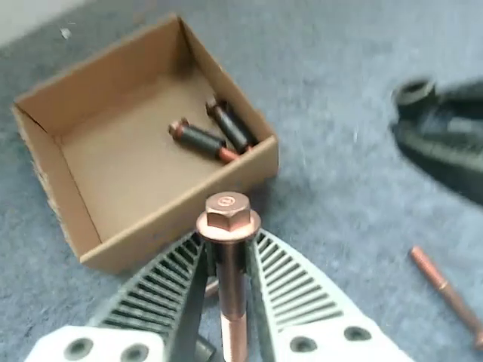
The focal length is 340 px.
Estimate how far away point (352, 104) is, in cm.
29.3
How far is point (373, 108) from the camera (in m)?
0.289
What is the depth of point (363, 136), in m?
0.281
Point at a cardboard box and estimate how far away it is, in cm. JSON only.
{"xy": [126, 190], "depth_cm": 28.6}
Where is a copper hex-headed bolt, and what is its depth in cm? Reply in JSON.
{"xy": [229, 222], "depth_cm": 10.6}
